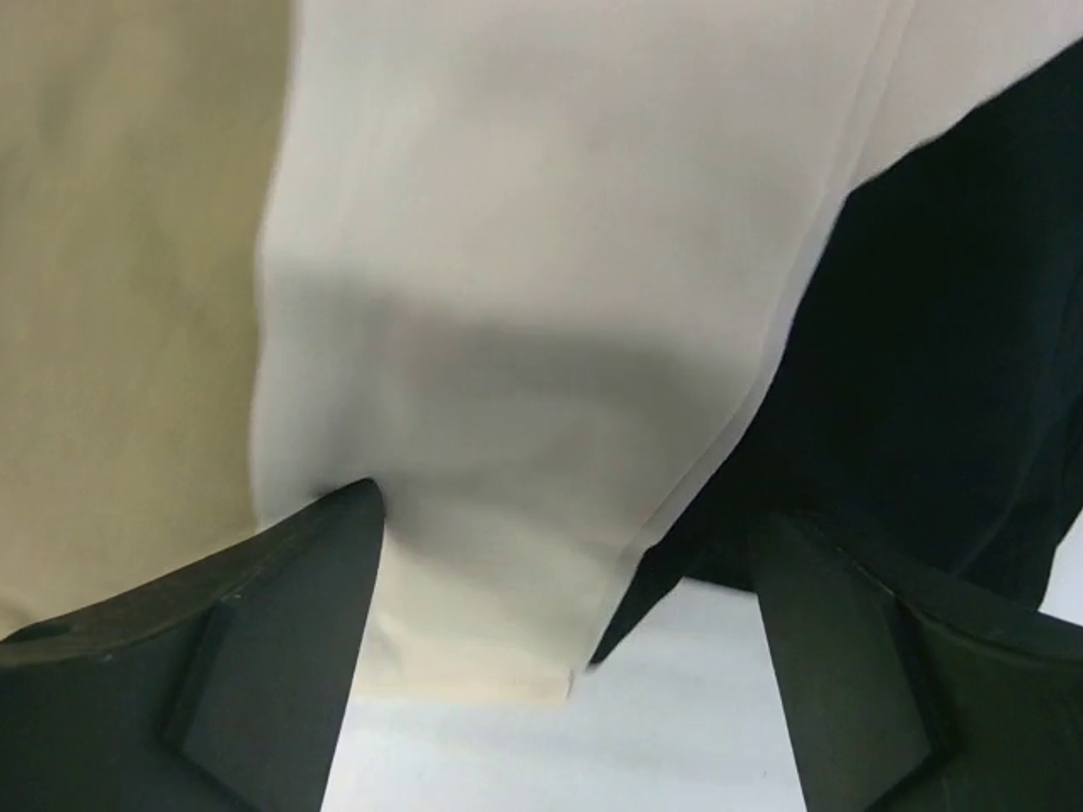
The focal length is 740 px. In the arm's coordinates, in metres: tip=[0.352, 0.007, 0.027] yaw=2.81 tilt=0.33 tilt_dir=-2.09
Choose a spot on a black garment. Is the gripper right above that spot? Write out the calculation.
Black garment: pixel (989, 313)
Going straight down, the gripper lands at: (563, 494)
Error right in the image ≈ 0.072 m
Error up in the image ≈ 0.043 m
Image right, in the arm's axes = (cos(yaw), sin(yaw)) = (cos(2.81), sin(2.81)) = (-0.946, 0.326)
Image up, in the arm's axes = (-sin(yaw), cos(yaw)) = (-0.326, -0.946)
Move = error right × image right + error up × image up = 0.072 × (-0.946, 0.326) + 0.043 × (-0.326, -0.946) = (-0.082, -0.017) m
New position = tip + move = (0.352, 0.007) + (-0.082, -0.017) = (0.270, -0.010) m
Distance to move = √((-0.082)² + (-0.017)²) = 0.084 m
Lined up (within 0.02 m)? 0.084 ≥ 0.02, so no
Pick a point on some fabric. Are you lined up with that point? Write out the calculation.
Fabric: pixel (537, 190)
Going straight down, the gripper lands at: (563, 494)
Error right in the image ≈ -0.004 m
Error up in the image ≈ 0.067 m
Image right, in the arm's axes = (cos(yaw), sin(yaw)) = (cos(2.81), sin(2.81)) = (-0.946, 0.326)
Image up, in the arm's axes = (-sin(yaw), cos(yaw)) = (-0.326, -0.946)
Move = error right × image right + error up × image up = -0.004 × (-0.946, 0.326) + 0.067 × (-0.326, -0.946) = (-0.018, -0.065) m
New position = tip + move = (0.352, 0.007) + (-0.018, -0.065) = (0.334, -0.058) m
Distance to move = √((-0.018)² + (-0.065)²) = 0.067 m
Lined up (within 0.02 m)? 0.067 ≥ 0.02, so no
